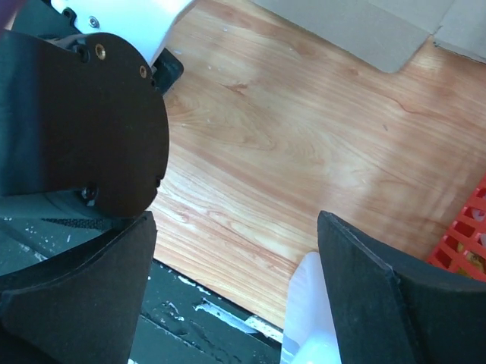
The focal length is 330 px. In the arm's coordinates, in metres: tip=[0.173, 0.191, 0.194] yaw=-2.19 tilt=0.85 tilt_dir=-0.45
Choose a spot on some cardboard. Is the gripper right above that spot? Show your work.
Cardboard: pixel (380, 29)
Spot straight below the gripper: (266, 190)
Gap right in the image ≈ 0.105 m
Gap up in the image ≈ 0.149 m
Image right, in the arm's axes = (cos(yaw), sin(yaw)) = (cos(-2.19), sin(-2.19)) = (-0.580, -0.814)
Image up, in the arm's axes = (-sin(yaw), cos(yaw)) = (0.814, -0.580)
Move = gap right × image right + gap up × image up = 0.105 × (-0.580, -0.814) + 0.149 × (0.814, -0.580) = (0.060, -0.172) m
New position = tip + move = (0.173, 0.191) + (0.060, -0.172) = (0.233, 0.019) m
Distance to move = √(0.060² + (-0.172)²) = 0.182 m
Lined up (within 0.02 m)? 0.182 ≥ 0.02, so no
